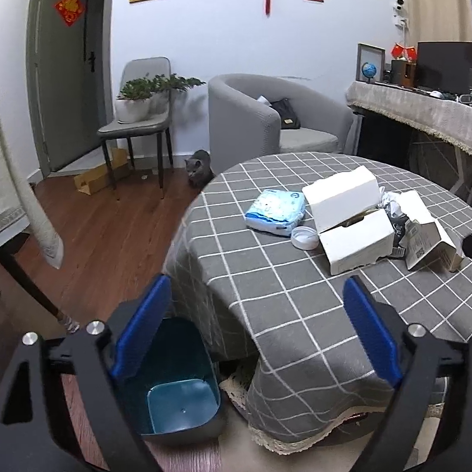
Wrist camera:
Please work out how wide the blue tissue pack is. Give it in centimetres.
6.2 cm.

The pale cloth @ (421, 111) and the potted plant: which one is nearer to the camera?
The pale cloth.

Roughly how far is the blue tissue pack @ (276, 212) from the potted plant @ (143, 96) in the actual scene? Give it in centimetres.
124.6 cm.

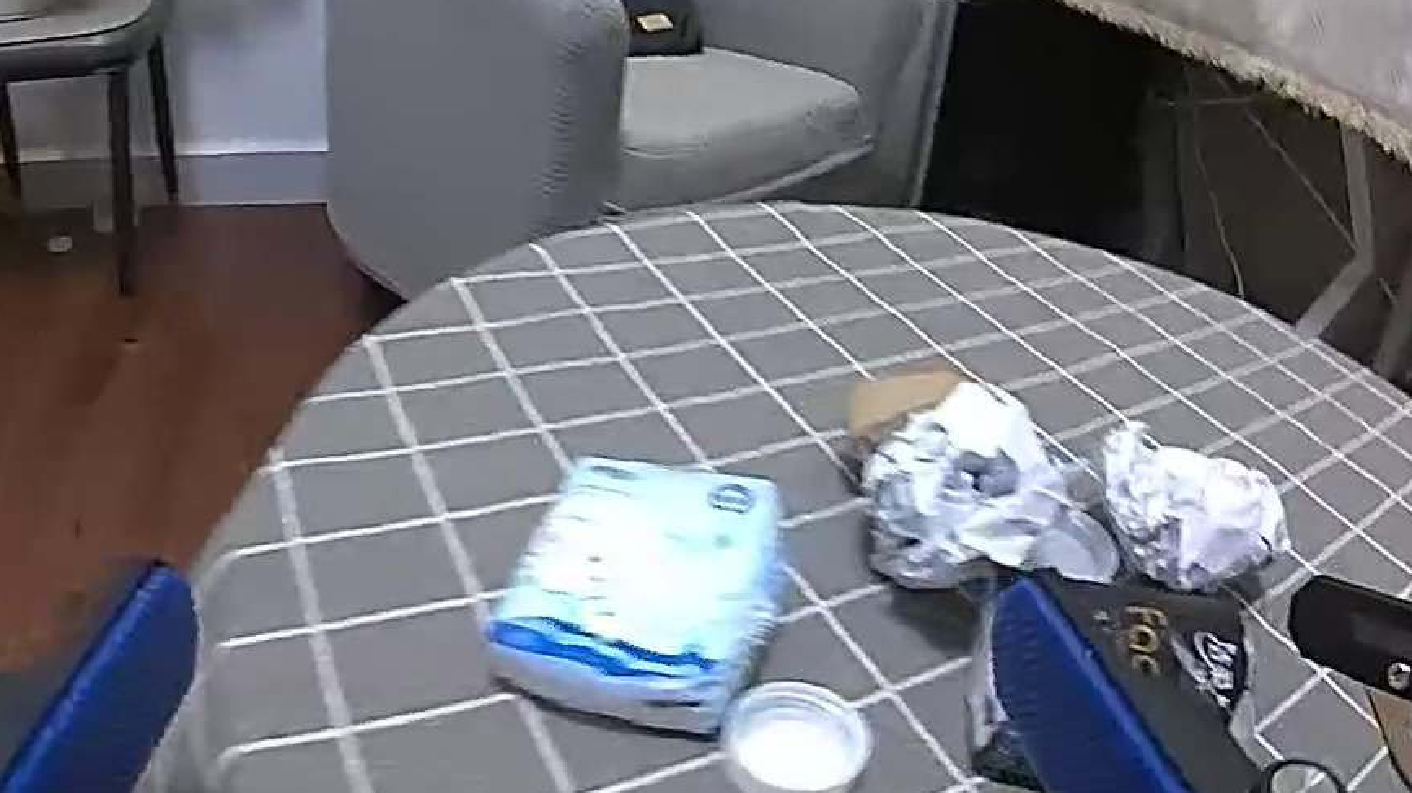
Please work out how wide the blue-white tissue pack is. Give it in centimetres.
6.1 cm.

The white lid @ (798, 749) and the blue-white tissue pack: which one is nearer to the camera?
The white lid.

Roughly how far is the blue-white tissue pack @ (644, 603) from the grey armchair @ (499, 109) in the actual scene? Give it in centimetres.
80.0 cm.

